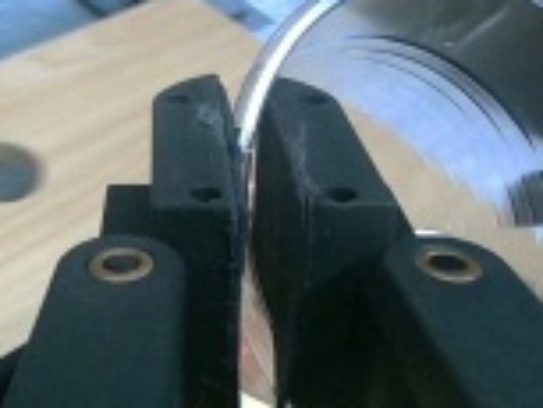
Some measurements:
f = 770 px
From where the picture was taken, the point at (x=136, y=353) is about 61mm away.
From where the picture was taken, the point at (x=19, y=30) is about 1457mm away.
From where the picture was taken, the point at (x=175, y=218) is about 79mm away.
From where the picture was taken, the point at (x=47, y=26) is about 1486mm away.
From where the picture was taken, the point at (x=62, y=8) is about 1542mm away.
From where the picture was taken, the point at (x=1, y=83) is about 491mm away.
